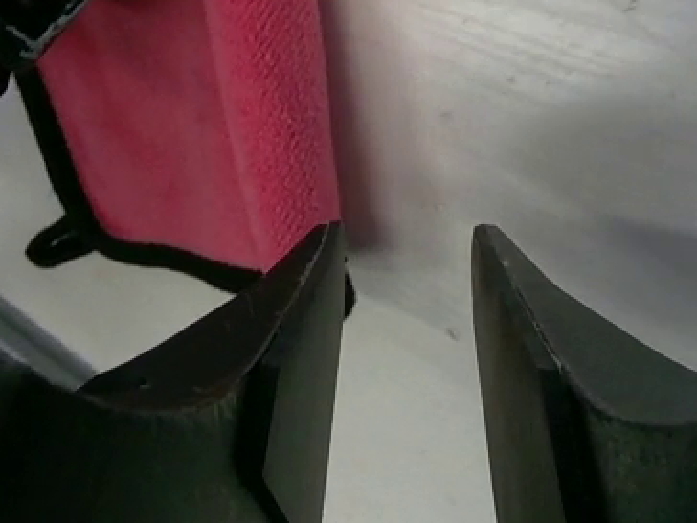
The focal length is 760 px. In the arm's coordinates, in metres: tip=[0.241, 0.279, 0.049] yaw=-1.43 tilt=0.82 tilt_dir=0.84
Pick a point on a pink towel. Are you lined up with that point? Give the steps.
Pink towel: pixel (179, 112)
Spot straight below the gripper: (494, 192)
Gap right in the image ≈ -0.089 m
Gap up in the image ≈ 0.012 m
Image right, in the arm's axes = (cos(yaw), sin(yaw)) = (cos(-1.43), sin(-1.43)) = (0.140, -0.990)
Image up, in the arm's axes = (-sin(yaw), cos(yaw)) = (0.990, 0.140)
Move = gap right · image right + gap up · image up = -0.089 · (0.140, -0.990) + 0.012 · (0.990, 0.140) = (-0.001, 0.090) m
Target = tip + move = (0.241, 0.279) + (-0.001, 0.090) = (0.240, 0.369) m
Length of the move = √((-0.001)² + 0.090²) = 0.090 m
Lined up (within 0.02 m)? 0.090 ≥ 0.02, so no
